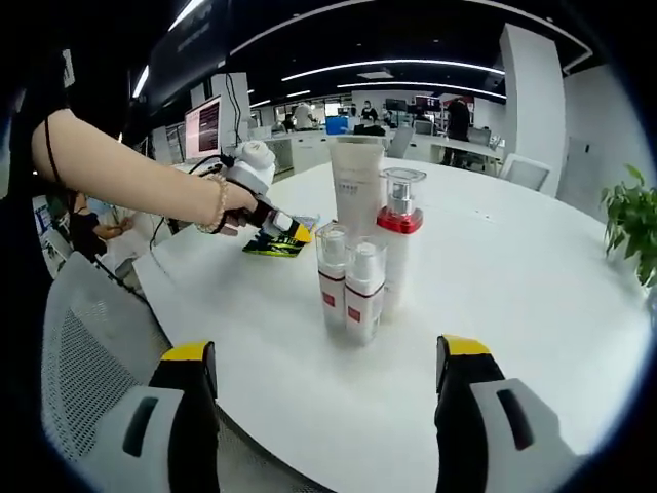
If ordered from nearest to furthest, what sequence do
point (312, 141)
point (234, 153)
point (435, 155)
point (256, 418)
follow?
1. point (256, 418)
2. point (234, 153)
3. point (435, 155)
4. point (312, 141)

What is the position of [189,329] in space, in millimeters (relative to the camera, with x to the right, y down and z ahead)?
(-191, 115, 244)

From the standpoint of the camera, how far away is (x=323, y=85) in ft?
15.191

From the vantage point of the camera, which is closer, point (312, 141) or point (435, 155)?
point (435, 155)

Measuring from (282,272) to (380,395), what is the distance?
9.19 inches

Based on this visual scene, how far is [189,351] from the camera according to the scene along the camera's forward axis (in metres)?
0.082

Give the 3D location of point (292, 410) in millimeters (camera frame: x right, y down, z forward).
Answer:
(-32, 154, 160)

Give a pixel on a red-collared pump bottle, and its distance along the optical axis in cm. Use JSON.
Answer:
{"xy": [398, 241], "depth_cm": 18.4}

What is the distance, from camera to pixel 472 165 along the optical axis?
2.715 metres

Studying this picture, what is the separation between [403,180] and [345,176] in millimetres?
67

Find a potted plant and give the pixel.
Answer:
(631, 221)

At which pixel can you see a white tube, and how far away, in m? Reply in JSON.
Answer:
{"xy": [358, 195], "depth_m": 0.211}

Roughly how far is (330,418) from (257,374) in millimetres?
90

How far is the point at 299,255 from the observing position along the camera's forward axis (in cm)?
37.5

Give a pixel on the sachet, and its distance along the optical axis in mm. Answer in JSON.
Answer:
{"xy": [268, 244], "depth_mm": 398}

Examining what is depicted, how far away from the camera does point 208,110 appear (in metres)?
0.580

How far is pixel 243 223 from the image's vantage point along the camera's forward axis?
0.340 m

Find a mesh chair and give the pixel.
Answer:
(92, 359)

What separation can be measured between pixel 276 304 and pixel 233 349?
0.285 feet

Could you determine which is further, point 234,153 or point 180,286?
point 180,286

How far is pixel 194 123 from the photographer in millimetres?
654

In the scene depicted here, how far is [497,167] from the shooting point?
1.853m
